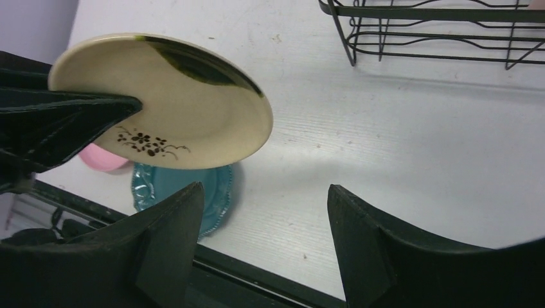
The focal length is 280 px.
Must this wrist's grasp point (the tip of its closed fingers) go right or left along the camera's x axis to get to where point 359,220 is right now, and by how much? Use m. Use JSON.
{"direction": "right", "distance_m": 0.034}

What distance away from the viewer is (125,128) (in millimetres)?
233

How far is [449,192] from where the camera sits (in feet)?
1.090

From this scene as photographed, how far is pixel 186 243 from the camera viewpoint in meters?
0.117

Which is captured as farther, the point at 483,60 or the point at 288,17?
the point at 288,17

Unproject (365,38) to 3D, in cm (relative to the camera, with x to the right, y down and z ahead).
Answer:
(13.3, -16.1, 38.8)

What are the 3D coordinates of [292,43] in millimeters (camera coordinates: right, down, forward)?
(33, -171, 431)

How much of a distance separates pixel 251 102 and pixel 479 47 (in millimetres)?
314

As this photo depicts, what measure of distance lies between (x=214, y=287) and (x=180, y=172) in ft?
0.636

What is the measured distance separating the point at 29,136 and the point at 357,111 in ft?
1.136

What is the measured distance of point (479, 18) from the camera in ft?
0.682

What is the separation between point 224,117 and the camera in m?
0.227

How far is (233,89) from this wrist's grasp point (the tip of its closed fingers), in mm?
82

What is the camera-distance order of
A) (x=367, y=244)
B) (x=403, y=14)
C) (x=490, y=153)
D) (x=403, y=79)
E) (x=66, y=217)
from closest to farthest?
1. (x=367, y=244)
2. (x=403, y=14)
3. (x=490, y=153)
4. (x=403, y=79)
5. (x=66, y=217)

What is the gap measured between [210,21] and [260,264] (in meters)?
0.418

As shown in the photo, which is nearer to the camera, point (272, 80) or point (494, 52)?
point (494, 52)

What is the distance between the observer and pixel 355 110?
38.4cm

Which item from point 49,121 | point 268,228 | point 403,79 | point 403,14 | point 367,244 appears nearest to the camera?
point 367,244

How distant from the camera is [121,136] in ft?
0.778

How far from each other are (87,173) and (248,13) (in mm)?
449

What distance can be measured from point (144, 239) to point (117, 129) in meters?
0.185

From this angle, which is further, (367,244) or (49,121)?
(49,121)

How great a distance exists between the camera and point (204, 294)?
0.437 meters

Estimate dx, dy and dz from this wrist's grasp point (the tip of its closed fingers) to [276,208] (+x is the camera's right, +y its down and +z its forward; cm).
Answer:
(1.1, 6.2, 26.2)

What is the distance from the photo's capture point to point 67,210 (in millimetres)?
574

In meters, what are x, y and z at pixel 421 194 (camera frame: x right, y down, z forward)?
(0.188, 0.051, 0.343)

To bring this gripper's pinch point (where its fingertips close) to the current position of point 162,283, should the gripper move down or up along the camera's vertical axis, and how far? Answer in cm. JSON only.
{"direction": "down", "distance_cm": 2.4}
